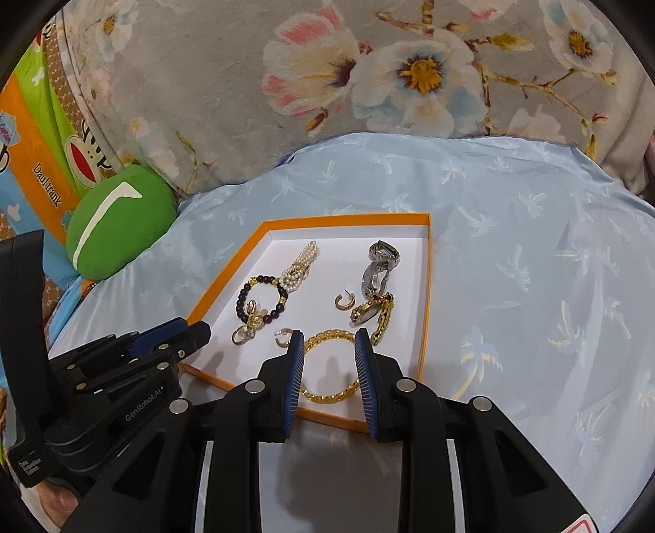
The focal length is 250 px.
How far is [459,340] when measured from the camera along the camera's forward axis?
6.54 inches

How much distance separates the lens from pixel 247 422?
61 mm

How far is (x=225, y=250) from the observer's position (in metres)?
0.34

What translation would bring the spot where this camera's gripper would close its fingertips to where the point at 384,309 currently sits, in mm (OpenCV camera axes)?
(42, -10, 65)

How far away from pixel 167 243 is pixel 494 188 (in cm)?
55.9

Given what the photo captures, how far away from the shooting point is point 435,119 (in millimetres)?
329

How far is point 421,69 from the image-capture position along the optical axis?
0.855 ft

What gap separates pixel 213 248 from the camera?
0.35 meters

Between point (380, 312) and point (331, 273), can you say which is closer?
point (380, 312)

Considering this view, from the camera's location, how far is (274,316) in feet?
0.75

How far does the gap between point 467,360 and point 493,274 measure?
90 mm

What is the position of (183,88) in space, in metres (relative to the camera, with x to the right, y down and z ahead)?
(-0.278, -0.356, 0.323)

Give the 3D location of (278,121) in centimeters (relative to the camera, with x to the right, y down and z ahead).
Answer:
(-9.1, -27.8, 39.2)

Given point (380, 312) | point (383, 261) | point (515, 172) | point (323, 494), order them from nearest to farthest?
point (323, 494), point (380, 312), point (383, 261), point (515, 172)

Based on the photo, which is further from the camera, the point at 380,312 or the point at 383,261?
the point at 383,261

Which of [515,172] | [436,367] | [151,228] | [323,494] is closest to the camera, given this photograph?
[323,494]

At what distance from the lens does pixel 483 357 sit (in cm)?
14.9

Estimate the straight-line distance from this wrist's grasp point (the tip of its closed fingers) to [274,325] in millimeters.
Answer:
109

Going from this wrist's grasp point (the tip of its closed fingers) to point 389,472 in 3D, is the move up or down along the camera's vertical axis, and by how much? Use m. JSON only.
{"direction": "down", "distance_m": 0.079}

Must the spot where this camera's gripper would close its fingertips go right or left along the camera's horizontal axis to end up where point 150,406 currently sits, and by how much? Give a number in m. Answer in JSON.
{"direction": "left", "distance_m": 0.080}

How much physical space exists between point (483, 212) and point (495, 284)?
10.2 centimetres

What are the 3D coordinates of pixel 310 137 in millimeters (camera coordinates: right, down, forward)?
(-34, -251, 412)

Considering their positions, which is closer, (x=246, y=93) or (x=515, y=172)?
(x=515, y=172)

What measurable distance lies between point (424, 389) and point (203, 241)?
0.39m

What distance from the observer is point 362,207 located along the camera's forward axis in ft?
1.03

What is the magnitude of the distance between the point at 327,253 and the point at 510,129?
0.38 metres

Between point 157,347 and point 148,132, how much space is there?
55.1 cm
